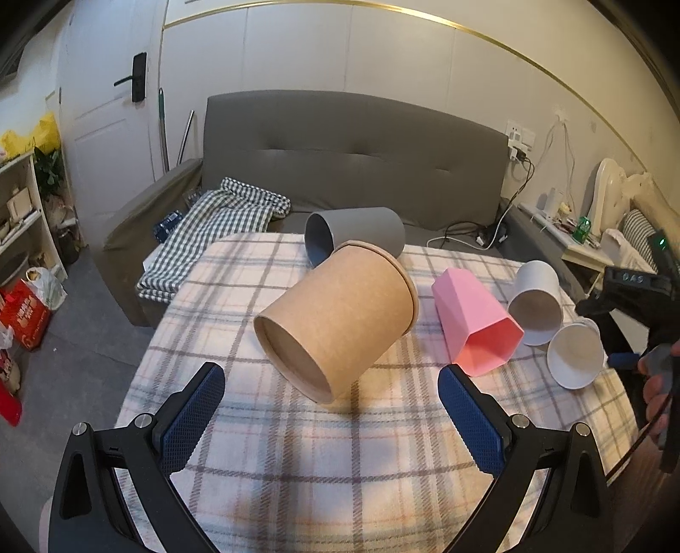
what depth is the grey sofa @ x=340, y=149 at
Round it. about 79 centimeters
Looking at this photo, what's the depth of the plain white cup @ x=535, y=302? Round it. about 25 centimeters
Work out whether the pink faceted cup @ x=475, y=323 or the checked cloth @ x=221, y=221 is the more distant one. the checked cloth
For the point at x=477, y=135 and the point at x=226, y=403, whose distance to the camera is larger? the point at x=477, y=135
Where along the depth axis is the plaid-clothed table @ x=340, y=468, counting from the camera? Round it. about 14 centimeters
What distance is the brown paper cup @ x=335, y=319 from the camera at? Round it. about 14 centimeters
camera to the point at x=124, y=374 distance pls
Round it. about 65 centimeters
